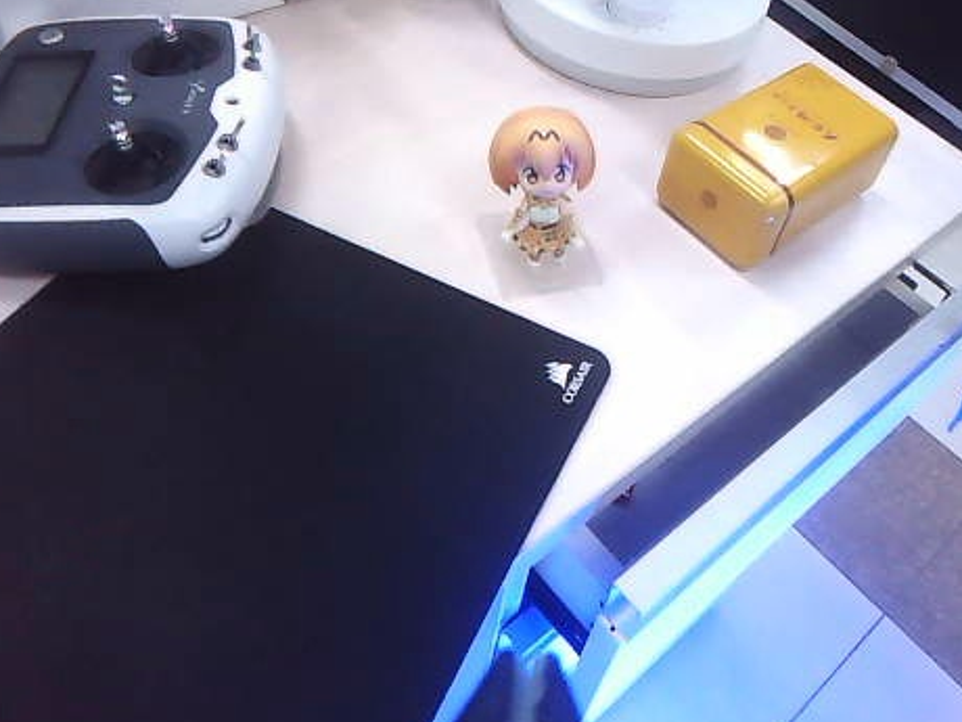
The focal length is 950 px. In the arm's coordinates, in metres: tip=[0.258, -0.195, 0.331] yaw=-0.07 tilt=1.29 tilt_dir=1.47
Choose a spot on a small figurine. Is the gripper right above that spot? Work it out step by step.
Small figurine: at (544, 158)
Where the gripper would land: below the picture
Error right in the picture ≈ -0.010 m
Error up in the picture ≈ 0.344 m
Picture right, in the arm's axes = (cos(yaw), sin(yaw)) = (cos(-0.07), sin(-0.07)) = (0.998, -0.070)
Picture up, in the arm's axes = (-sin(yaw), cos(yaw)) = (0.070, 0.998)
Move = error right · picture right + error up · picture up = -0.010 · (0.998, -0.070) + 0.344 · (0.070, 0.998) = (0.014, 0.344) m
New position = tip + move = (0.258, -0.195) + (0.014, 0.344) = (0.272, 0.149) m
Length of the move = √(0.014² + 0.344²) = 0.344 m
Lined up (within 0.02 m)? 0.344 ≥ 0.02, so no
